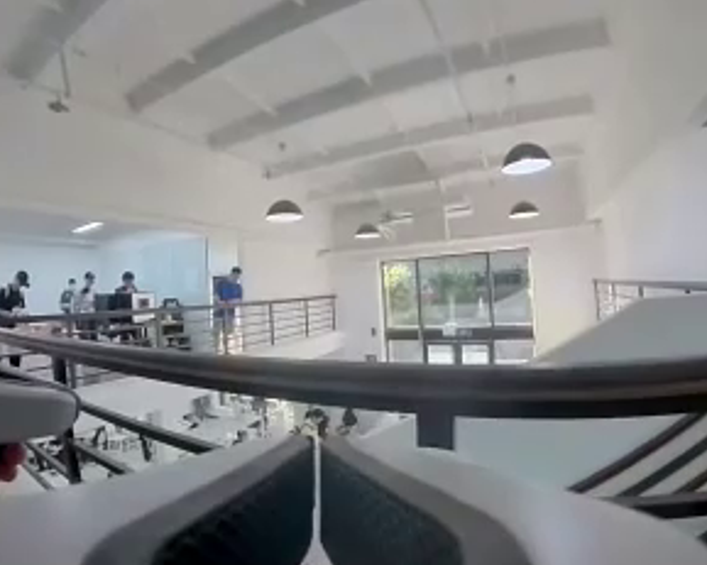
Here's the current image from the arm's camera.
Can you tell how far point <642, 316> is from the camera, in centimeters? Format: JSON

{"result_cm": 162.5}

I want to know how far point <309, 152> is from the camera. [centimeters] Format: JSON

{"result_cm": 618.1}

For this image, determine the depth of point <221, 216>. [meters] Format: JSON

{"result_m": 5.648}

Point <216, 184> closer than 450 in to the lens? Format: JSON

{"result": true}

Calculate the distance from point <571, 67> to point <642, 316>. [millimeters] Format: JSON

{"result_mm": 3641}

